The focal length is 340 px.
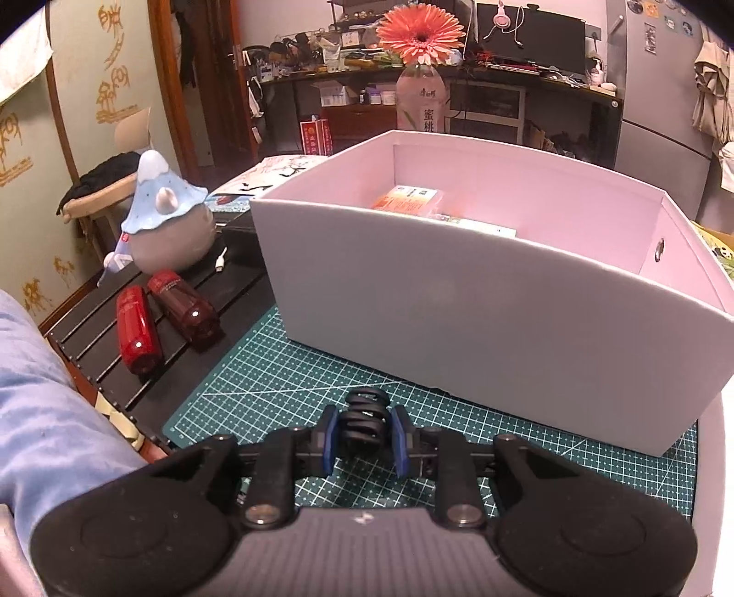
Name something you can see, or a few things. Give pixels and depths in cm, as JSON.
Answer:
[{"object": "white box", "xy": [459, 299], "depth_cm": 15.9}]

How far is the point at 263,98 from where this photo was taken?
1785 mm

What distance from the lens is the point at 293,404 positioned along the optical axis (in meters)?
0.21

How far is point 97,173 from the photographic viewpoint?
964 mm

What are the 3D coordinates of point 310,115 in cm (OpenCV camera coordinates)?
(-40.6, -163.2, 215.9)

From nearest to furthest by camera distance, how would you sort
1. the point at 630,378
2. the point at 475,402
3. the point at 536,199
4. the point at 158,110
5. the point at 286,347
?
the point at 630,378, the point at 475,402, the point at 286,347, the point at 536,199, the point at 158,110

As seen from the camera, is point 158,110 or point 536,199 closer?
point 536,199

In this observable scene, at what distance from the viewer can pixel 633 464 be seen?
15.4 centimetres

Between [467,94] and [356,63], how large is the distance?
0.64m

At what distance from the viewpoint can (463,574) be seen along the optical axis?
0.04 metres

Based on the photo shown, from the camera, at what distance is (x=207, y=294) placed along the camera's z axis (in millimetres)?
314

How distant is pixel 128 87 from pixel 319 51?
118.7cm

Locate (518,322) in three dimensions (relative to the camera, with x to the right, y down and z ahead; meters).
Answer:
(0.073, -0.005, 0.150)

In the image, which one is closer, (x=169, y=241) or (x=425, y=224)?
(x=425, y=224)

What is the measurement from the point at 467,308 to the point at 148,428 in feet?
0.74

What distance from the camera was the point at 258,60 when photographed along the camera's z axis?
5.596 ft

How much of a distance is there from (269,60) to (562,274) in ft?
8.24

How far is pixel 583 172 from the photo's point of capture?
0.800ft
